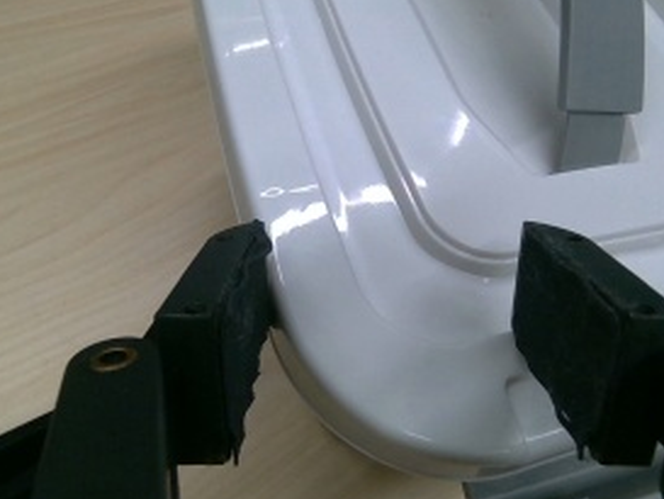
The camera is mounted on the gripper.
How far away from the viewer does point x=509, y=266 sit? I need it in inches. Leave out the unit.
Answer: 5.2
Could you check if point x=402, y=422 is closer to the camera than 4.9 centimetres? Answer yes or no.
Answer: No.
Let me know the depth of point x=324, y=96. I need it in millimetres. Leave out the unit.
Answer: 166
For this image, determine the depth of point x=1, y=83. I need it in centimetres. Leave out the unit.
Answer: 29.7
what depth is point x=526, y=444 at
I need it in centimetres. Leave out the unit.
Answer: 9.5
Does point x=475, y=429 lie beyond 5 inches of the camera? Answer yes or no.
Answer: No.
